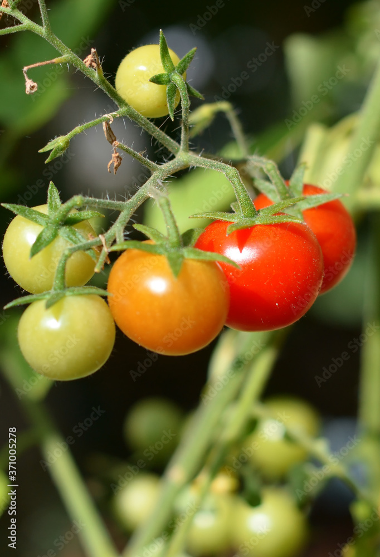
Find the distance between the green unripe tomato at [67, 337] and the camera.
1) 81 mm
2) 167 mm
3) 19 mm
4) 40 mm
2
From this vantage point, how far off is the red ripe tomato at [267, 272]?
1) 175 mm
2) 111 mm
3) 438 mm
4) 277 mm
1
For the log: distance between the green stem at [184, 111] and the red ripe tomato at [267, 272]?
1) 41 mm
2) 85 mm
1
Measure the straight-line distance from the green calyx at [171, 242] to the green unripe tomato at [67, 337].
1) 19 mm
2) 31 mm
2
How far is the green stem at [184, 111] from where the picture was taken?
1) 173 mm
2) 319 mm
1
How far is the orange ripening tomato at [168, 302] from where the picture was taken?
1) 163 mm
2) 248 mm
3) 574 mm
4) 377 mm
1
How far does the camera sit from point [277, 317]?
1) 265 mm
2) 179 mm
2
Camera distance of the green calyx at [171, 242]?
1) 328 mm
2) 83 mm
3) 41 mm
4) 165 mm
4
